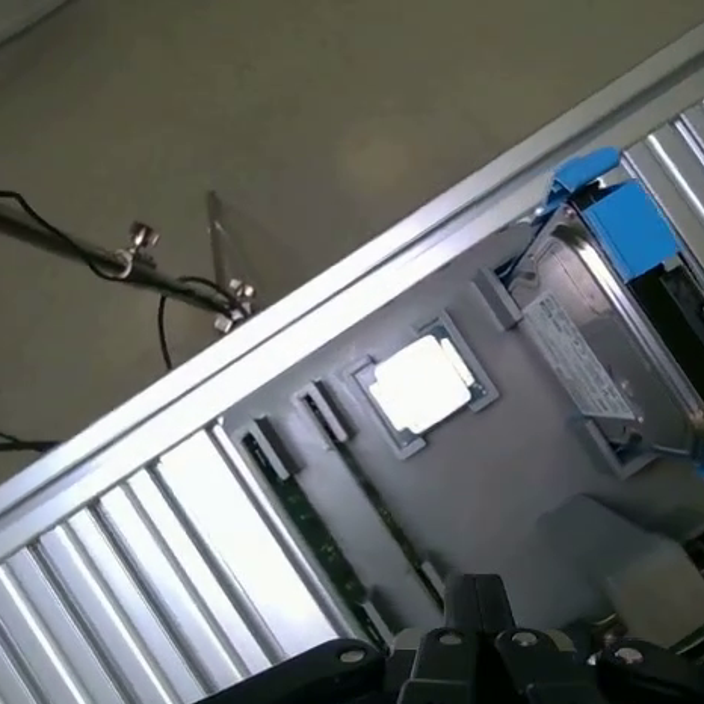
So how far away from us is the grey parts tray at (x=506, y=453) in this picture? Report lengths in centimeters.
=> 33 cm
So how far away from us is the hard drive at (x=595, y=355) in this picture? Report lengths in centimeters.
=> 23 cm
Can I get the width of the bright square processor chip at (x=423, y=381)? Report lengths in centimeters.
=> 5 cm
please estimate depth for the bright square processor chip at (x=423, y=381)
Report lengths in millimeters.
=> 316 mm
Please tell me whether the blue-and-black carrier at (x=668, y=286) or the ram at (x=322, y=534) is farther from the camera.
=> the ram
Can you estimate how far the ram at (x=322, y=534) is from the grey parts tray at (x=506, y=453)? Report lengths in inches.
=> 4 in
